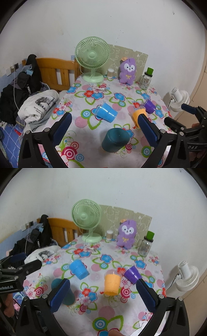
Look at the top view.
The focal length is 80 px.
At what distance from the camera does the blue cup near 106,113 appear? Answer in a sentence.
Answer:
I'd say 306 millimeters.
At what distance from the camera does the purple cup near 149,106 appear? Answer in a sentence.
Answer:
I'd say 377 millimeters.
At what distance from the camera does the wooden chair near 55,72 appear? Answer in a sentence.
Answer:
I'd say 716 millimeters.
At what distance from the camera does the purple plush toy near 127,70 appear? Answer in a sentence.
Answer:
I'd say 598 millimeters.
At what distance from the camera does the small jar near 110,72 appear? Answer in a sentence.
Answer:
I'd say 666 millimeters.
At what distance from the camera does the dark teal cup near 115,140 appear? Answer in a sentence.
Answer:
I'd say 166 millimeters.
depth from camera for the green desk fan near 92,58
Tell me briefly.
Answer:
About 444 millimeters.
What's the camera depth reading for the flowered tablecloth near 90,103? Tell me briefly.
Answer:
About 408 millimeters from the camera.
